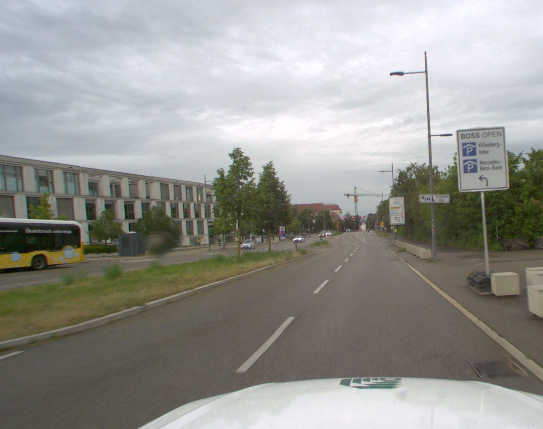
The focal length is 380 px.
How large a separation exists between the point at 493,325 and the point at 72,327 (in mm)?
6965

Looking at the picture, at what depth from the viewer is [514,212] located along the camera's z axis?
67.4 feet

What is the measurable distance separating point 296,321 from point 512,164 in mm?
21023

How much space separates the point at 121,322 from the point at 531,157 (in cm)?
2566

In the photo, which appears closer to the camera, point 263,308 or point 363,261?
point 263,308

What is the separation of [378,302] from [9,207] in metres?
62.8

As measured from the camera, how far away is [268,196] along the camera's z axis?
30031 millimetres

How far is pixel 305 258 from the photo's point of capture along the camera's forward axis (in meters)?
25.7

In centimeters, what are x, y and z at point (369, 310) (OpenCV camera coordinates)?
(202, 193, 740)

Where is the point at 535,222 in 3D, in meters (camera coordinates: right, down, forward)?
(15.39, 0.38, 19.15)

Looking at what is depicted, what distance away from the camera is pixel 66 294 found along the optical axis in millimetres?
11108

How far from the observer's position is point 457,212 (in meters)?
28.5

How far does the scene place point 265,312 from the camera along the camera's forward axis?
7.99 metres

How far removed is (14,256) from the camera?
27844mm

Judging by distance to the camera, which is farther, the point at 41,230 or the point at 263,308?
the point at 41,230

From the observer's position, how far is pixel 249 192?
23.3m

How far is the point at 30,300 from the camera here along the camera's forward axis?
34.5 ft

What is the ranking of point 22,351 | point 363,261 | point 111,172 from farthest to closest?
point 111,172 → point 363,261 → point 22,351

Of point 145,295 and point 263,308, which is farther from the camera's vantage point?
point 145,295

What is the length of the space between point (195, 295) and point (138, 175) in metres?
74.3

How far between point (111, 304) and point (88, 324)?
62.1 inches

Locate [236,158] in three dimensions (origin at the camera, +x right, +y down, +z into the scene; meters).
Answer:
(-1.76, -3.26, 23.83)

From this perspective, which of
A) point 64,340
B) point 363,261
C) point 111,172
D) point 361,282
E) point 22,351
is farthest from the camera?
point 111,172
